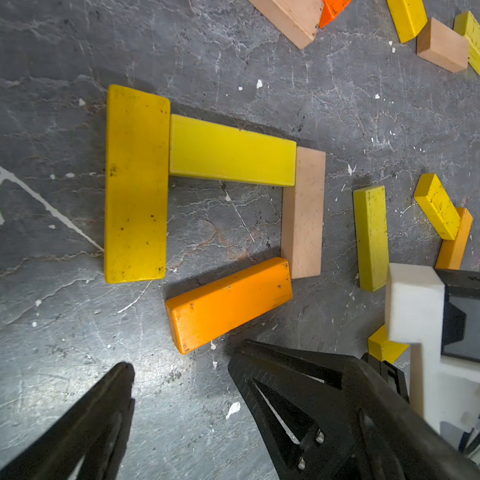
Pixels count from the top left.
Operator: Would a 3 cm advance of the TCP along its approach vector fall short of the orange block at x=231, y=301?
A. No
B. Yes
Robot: B
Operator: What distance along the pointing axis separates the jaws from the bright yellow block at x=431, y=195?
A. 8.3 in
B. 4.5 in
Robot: A
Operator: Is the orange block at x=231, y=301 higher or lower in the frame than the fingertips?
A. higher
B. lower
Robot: A
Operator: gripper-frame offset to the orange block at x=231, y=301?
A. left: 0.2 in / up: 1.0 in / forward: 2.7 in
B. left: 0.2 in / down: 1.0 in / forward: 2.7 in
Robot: B
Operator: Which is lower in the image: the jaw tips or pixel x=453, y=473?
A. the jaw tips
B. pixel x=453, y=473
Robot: B
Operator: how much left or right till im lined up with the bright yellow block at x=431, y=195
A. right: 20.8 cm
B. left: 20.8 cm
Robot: A
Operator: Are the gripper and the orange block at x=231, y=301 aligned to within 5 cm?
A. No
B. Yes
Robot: B
